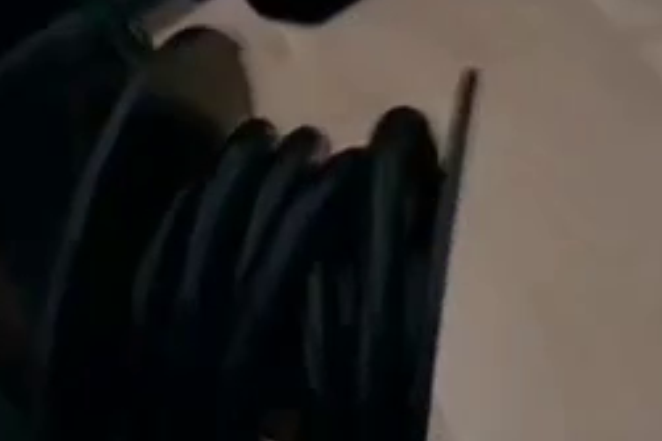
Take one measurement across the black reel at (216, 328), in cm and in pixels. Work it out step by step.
Physical size ≈ 4.1 cm
Edges: (46, 306), (433, 356)
Size in pixels = √((433 - 46)² + (356 - 306)²) = 390 px
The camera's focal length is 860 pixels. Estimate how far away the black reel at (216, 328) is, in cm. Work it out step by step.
Depth = focal length · physical size / size in pixels = 860 · 4.1 / 390 = 9.0 cm
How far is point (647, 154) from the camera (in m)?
0.30
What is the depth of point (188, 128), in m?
0.11
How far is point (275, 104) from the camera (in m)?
0.35
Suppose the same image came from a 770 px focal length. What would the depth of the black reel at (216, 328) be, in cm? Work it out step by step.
Depth = focal length · physical size / size in pixels = 770 · 4.1 / 390 = 8.1 cm
